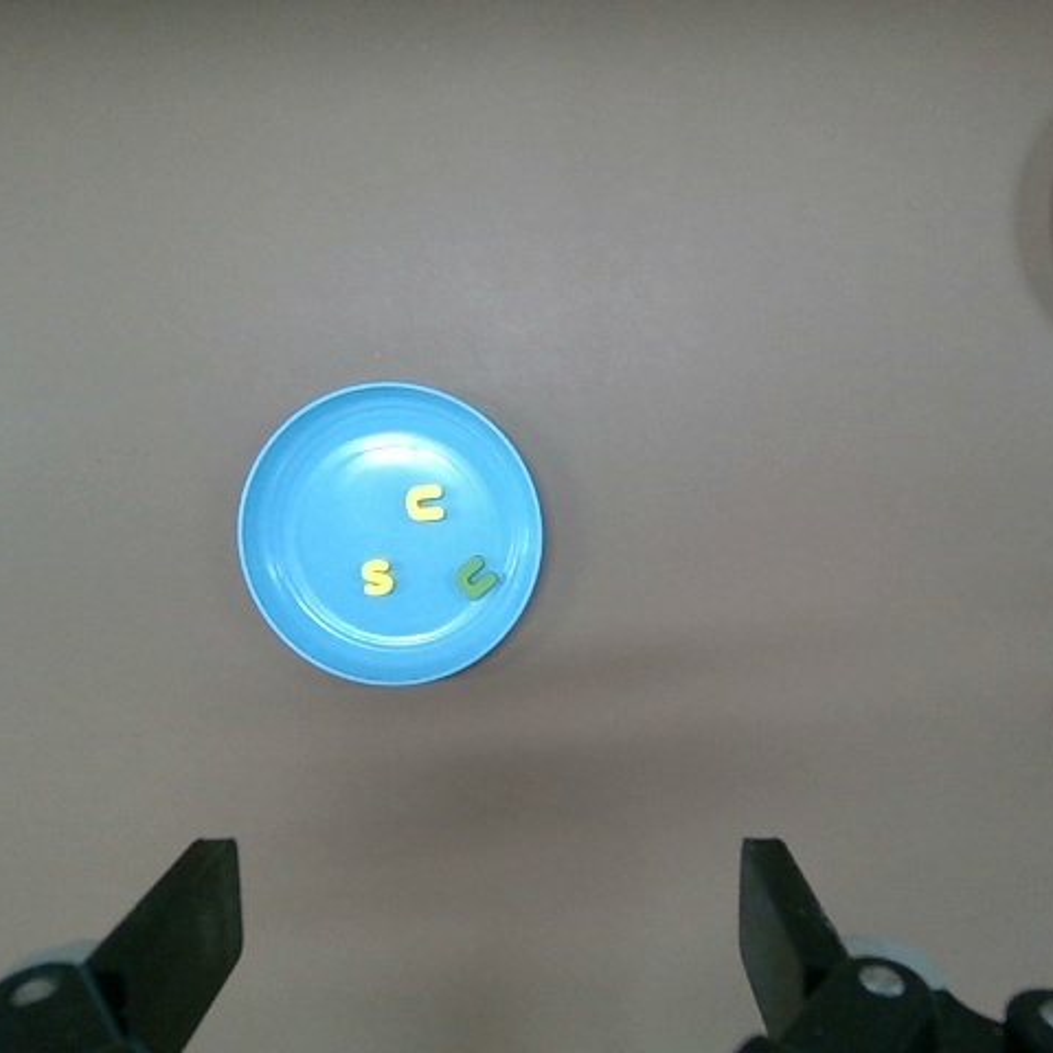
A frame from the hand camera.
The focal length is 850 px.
**Looking at this photo, what's the depth of the blue plate at pixel [332, 494] in mm? Format: JSON**
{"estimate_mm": 567}

**Is the blue plate at pixel [332, 494]'s width under 100 mm? Format: JSON**
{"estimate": false}

